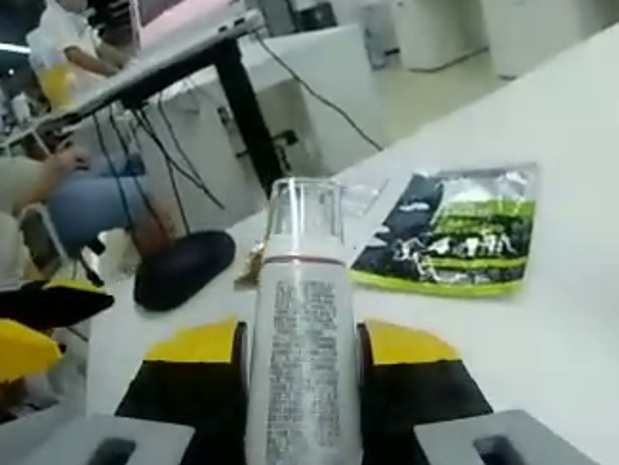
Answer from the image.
| distance camera to the spot at column 612, row 10 | 1826mm |
| the spot at column 107, row 359 vs the spot at column 496, row 283 nearer camera | the spot at column 496, row 283 |
| nearer to lens (the spot at column 612, row 323 / the spot at column 159, row 317) | the spot at column 612, row 323 |
| the spot at column 520, row 67 range from camera | 2311mm |
| camera-to-spot at column 511, row 33 distance | 2211mm |
